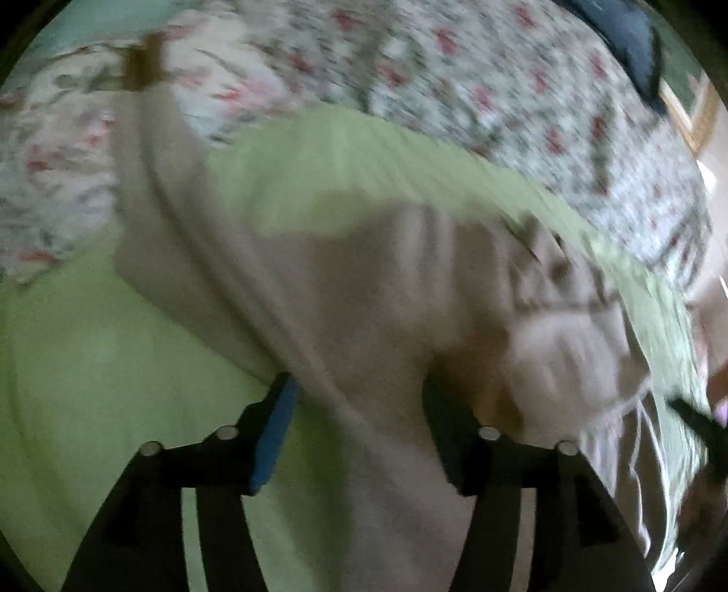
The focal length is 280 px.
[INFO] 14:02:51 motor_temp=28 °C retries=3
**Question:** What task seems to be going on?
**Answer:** It looks like a garment is being spread out or folded on a bed.

**Question:** Compute the depth of the spot at pixel 248,204 in camera coordinates. Use a full sentence.
**Answer:** In camera coordinates, the spot at pixel 248,204 has a depth of 9.0 in.

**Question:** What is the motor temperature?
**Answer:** The motor temperature is 28 °C.

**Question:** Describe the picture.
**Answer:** A crumpled greyish-beige garment lies on a green sheet beside floral fabric, with two dark grippers in the foreground.

**Question:** The beige garment at 364,292 to the spot at pixel 359,212, how far? Use a full sentence.
**Answer:** The actual distance between the beige garment at 364,292 and the spot at pixel 359,212 is close to 3.9 in.

**Question:** What's the range from the camera to the beige garment at 364,292? Use a full sentence.
**Answer:** Relative to the camera, the beige garment at 364,292 sits at a depth of 7.6 in.

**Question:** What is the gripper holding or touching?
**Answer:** The grippers are open over the garment and don't clearly hold anything.

